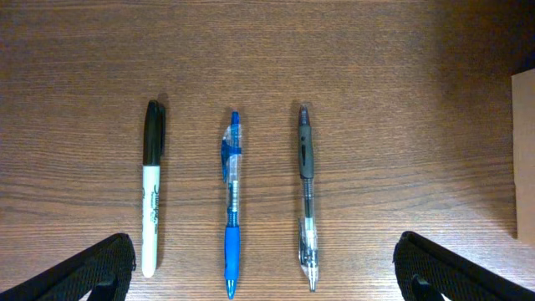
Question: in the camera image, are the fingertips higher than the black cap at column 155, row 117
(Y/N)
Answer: N

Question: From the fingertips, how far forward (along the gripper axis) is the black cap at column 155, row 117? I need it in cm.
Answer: 12.7 centimeters

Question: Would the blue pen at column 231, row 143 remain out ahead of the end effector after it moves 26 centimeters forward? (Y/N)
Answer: N

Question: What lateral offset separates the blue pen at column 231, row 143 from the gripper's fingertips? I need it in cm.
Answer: Left by 2.8 centimeters

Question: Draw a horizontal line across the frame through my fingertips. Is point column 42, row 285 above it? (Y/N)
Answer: N

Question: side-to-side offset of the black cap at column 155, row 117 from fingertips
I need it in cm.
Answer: Left by 8.6 centimeters

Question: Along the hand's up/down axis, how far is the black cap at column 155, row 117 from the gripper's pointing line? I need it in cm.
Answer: Up by 0.4 centimeters

